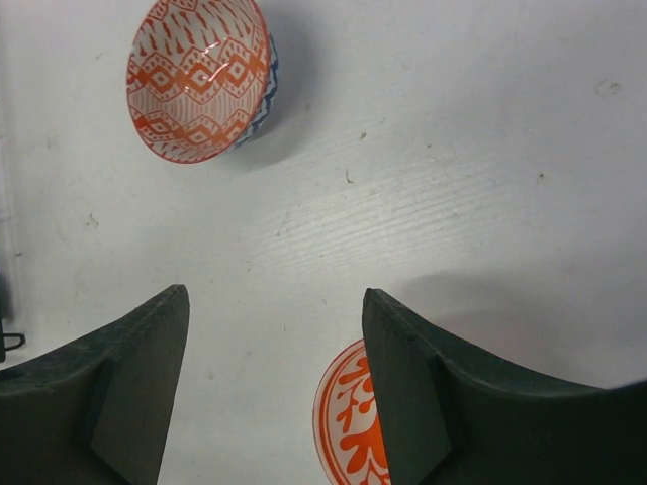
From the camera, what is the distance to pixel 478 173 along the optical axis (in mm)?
265

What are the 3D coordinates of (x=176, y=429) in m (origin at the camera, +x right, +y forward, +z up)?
(-0.127, 0.366, -0.161)

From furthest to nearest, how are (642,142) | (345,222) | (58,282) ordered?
(58,282)
(345,222)
(642,142)

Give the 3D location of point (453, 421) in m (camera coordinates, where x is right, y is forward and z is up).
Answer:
(0.021, 0.073, -0.029)

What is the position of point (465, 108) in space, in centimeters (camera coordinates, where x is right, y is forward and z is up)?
(8.3, 26.6, 7.9)

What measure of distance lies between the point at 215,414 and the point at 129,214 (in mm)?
187

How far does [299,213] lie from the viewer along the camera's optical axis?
0.311 m

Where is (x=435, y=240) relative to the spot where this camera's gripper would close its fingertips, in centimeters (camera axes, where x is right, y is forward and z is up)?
(8.5, 12.8, 1.9)

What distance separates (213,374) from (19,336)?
0.259 metres

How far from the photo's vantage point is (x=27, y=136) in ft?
1.402

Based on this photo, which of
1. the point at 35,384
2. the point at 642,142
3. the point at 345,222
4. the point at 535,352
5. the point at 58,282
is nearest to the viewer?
the point at 35,384

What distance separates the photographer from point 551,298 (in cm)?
25.3

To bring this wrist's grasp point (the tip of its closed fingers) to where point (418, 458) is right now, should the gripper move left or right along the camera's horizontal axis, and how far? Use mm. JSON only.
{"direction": "right", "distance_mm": 36}

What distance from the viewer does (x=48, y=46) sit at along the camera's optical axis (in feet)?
1.344

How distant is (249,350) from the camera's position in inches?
13.09

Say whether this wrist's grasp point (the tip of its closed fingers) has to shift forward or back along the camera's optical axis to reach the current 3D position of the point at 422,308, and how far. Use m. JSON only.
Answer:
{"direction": "forward", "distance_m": 0.132}

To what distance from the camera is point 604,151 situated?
0.791ft

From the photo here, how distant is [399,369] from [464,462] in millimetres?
34

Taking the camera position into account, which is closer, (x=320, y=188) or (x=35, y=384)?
(x=35, y=384)

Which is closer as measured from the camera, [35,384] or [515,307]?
[35,384]

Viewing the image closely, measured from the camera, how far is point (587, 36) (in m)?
0.241

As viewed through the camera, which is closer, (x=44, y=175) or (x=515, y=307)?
(x=515, y=307)

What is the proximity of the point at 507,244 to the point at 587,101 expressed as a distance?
0.084 meters

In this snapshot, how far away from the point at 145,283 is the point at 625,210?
34.3cm

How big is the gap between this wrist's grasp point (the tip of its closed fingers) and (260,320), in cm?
18.6

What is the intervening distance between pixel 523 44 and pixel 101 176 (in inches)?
13.64

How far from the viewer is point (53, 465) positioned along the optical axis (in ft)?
0.195
